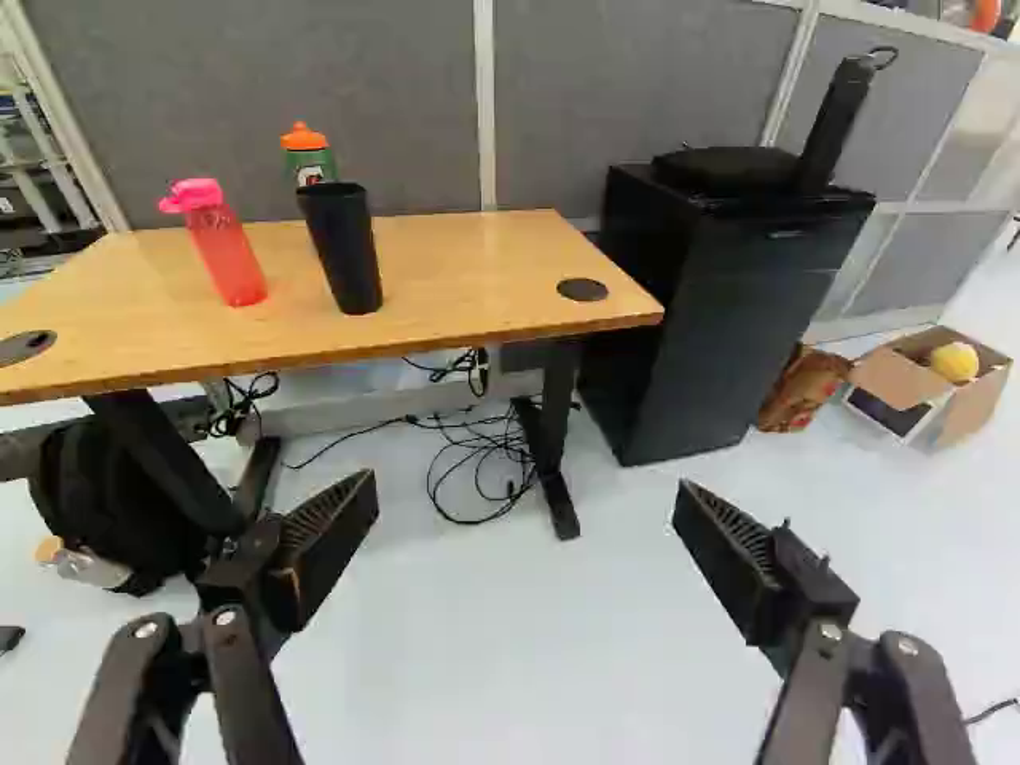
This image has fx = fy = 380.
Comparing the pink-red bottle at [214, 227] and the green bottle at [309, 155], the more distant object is the green bottle.
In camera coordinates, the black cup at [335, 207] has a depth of 19.2 in.
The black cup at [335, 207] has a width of 3.0 in.
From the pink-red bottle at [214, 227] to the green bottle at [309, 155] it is 8.0 in.
